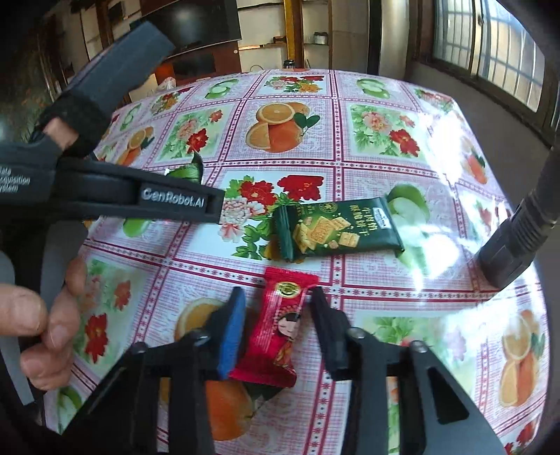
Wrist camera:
Relative to the camera, is the red snack packet at pixel <276, 332> nearer than the dark green cracker packet at pixel <336, 228>? Return JSON.
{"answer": true}
Estimate the distance from the camera to the surface at <180, 187>. Use metres. Return JSON.
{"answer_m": 0.09}
From where the camera sits, does the surface at <226, 180> lie nearer than the surface at <169, 318>? Return JSON.
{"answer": false}
For this image, determine the depth of the surface at <271, 414>. Use metres. Return JSON.
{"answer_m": 0.09}
